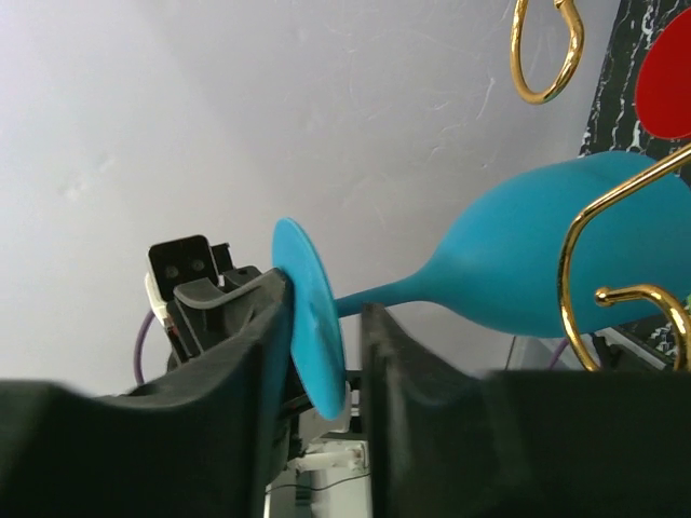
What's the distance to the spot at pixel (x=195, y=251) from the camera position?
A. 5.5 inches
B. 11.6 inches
B.
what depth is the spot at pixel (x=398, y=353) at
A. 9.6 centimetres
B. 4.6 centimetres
A.
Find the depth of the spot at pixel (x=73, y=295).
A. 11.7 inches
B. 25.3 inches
B.
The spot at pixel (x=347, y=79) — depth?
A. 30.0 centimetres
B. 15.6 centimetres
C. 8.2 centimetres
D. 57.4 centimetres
D.
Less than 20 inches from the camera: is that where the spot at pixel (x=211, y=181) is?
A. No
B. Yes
A.
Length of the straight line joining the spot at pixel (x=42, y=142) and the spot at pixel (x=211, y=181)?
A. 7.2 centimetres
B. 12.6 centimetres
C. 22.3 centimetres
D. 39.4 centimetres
C.
